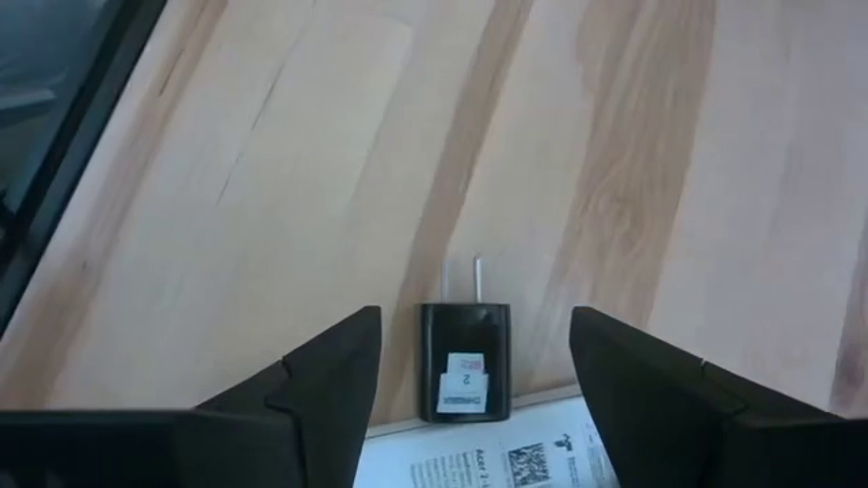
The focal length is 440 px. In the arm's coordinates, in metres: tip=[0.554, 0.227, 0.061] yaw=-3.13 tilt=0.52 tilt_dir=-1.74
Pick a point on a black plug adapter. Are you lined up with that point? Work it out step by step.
Black plug adapter: at (465, 359)
Spot straight below the gripper: (457, 319)
Error right in the picture ≈ 0.003 m
Error up in the picture ≈ -0.012 m
Picture right, in the arm's axes = (cos(yaw), sin(yaw)) = (cos(-3.13), sin(-3.13)) = (-1.000, -0.012)
Picture up, in the arm's axes = (-sin(yaw), cos(yaw)) = (0.012, -1.000)
Move = error right × picture right + error up × picture up = 0.003 × (-1.000, -0.012) + (-0.012) × (0.012, -1.000) = (-0.003, 0.012) m
New position = tip + move = (0.554, 0.227) + (-0.003, 0.012) = (0.551, 0.239) m
Distance to move = √((-0.003)² + 0.012²) = 0.012 m
Lined up (within 0.02 m)? 0.012 < 0.02, so yes
